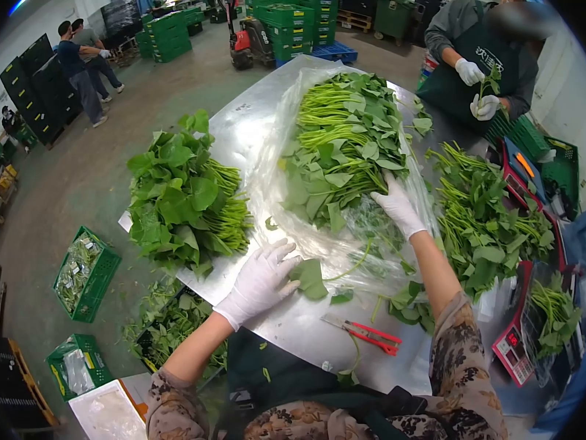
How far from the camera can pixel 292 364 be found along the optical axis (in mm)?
386

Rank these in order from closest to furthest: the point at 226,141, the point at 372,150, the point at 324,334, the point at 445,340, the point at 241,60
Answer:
the point at 445,340
the point at 324,334
the point at 372,150
the point at 226,141
the point at 241,60

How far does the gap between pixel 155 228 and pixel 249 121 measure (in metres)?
0.463

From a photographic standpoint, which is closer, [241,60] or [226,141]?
[226,141]

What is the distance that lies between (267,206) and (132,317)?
119.6 cm

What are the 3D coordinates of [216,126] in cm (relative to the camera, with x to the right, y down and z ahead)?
(-24.7, -30.6, 65.6)

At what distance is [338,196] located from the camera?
19.36 inches

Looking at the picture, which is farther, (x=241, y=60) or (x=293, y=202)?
(x=241, y=60)

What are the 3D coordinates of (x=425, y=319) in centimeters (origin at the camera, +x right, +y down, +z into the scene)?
(29.9, 22.1, 40.5)

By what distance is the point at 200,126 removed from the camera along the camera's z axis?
0.477m

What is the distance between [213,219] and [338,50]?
2.474m

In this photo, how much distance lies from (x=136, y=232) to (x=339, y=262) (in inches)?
16.30

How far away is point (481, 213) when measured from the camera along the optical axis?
1.529ft

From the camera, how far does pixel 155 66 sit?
216.3cm

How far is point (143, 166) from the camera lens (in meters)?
0.342

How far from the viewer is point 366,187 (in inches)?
20.11

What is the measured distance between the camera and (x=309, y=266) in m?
0.446

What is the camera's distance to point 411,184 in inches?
21.58

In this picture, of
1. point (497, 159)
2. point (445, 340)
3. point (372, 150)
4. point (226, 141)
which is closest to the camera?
point (445, 340)

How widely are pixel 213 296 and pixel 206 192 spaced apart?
0.215 meters

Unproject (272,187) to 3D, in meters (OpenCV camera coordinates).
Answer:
(-0.051, -0.078, 0.545)

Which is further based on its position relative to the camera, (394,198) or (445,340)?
(394,198)

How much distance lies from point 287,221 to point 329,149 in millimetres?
180
